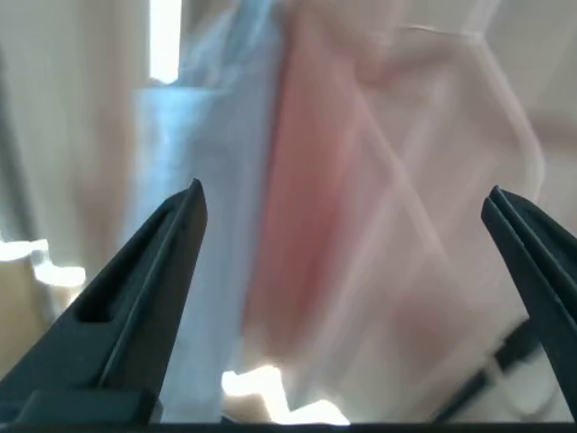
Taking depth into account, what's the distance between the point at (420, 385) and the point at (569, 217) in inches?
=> 18.5 in
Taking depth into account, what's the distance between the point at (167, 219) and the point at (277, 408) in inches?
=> 36.1 in
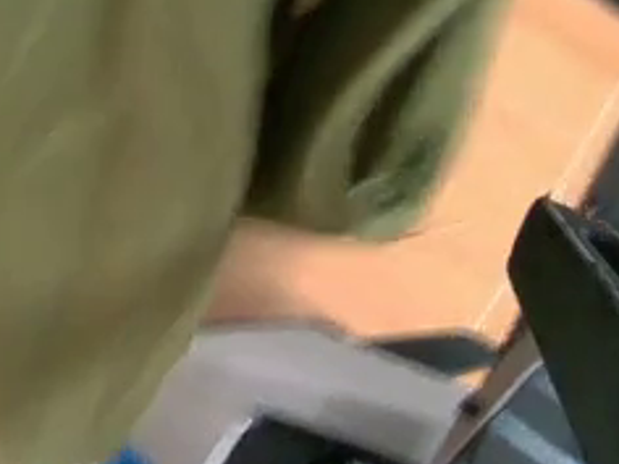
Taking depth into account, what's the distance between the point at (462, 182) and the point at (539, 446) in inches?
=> 28.7 in
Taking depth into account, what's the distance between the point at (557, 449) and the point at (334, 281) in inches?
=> 22.7 in
